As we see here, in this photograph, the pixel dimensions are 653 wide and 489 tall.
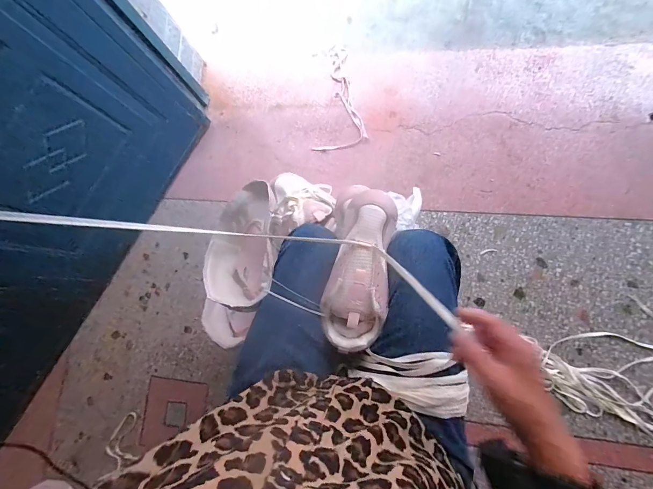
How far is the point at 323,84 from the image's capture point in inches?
43.66

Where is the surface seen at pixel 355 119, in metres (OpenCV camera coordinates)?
(0.092, -0.398, 1.060)

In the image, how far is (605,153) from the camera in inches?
38.80

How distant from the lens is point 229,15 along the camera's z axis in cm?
132.1

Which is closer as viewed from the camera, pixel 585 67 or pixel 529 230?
pixel 529 230

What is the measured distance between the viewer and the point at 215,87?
1167 millimetres

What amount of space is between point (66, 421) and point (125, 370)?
27.5cm

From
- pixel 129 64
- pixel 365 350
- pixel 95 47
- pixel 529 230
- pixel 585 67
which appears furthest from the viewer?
pixel 585 67

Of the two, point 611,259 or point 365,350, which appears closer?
point 365,350

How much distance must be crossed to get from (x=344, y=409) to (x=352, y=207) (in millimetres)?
294

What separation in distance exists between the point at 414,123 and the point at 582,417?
2.975 feet

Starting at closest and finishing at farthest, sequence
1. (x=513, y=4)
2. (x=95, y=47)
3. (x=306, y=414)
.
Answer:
(x=306, y=414) → (x=95, y=47) → (x=513, y=4)

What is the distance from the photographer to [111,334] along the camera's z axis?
3.588 feet

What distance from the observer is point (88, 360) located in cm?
109.5

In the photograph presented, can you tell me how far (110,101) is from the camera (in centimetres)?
84.2

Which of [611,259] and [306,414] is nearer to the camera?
[306,414]

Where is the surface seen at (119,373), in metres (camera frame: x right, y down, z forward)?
(-0.655, 0.410, 1.052)

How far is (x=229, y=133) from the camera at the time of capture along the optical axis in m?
1.101

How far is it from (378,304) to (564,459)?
25.2 cm

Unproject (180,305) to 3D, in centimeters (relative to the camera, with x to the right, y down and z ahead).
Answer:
(-45.9, 19.4, 104.6)

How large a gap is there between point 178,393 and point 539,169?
4.189 feet

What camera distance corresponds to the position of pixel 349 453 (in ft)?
0.965

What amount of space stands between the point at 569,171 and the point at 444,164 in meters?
0.357
